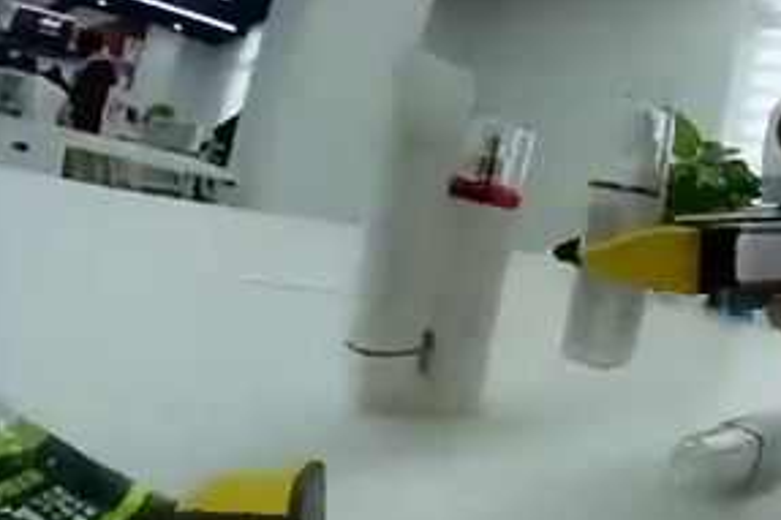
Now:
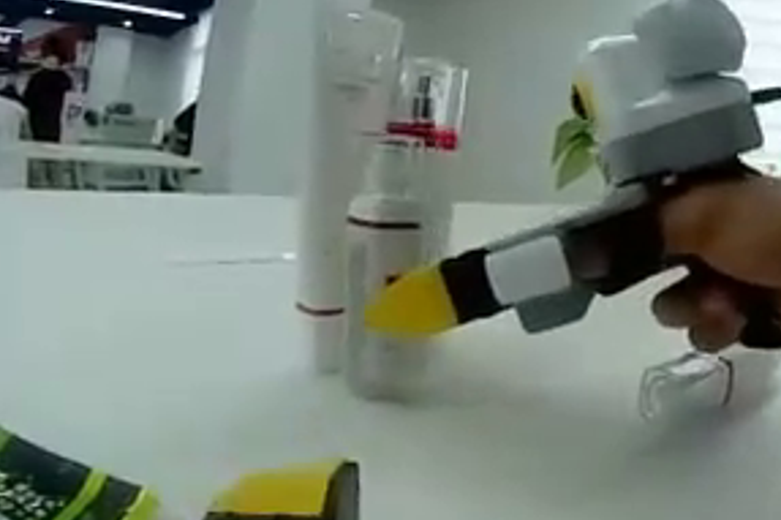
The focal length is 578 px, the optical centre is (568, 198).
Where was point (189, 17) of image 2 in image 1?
[239, 30]
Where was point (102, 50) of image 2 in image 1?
[150, 49]
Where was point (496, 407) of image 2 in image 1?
[532, 459]
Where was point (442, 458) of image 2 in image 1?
[480, 504]
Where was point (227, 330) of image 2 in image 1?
[268, 354]
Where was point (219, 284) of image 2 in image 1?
[259, 305]
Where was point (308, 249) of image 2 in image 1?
[364, 288]
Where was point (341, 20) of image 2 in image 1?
[419, 70]
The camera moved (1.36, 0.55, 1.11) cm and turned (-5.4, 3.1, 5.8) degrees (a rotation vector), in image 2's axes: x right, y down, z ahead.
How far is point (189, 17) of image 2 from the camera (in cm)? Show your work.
Match in image 1: (239, 30)
Lens distortion: too large to triangulate
Depth by eye ~ 475.4 cm
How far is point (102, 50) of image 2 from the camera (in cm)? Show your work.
Match in image 1: (150, 49)
Lens distortion: too large to triangulate
Depth by eye ~ 426.9 cm
